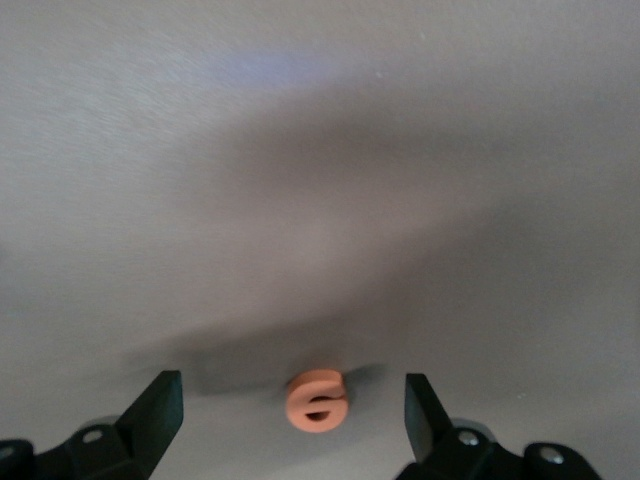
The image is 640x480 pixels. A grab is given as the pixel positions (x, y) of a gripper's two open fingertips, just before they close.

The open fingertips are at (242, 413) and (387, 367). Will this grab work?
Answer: Yes

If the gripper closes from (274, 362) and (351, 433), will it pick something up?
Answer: Yes

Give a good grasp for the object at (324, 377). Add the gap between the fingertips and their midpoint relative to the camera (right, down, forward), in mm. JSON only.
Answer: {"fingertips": [[259, 402], [370, 393]], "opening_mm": 47, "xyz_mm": [-3, 66, 163]}

